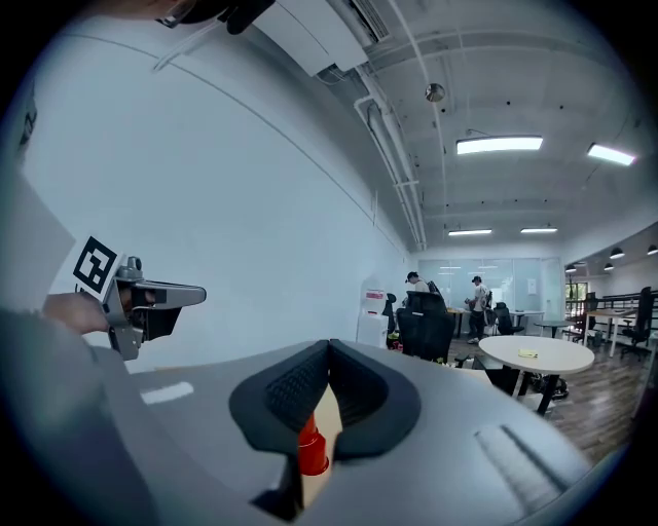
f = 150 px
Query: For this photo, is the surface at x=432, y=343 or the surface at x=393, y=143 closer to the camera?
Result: Looks like the surface at x=432, y=343.
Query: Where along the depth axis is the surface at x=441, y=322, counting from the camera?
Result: 90 cm.
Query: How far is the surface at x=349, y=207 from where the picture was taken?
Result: The camera is 164 cm from the surface at x=349, y=207.
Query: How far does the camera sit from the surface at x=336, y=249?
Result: It's about 143 cm away.
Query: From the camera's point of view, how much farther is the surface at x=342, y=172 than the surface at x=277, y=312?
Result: Just about 66 cm.
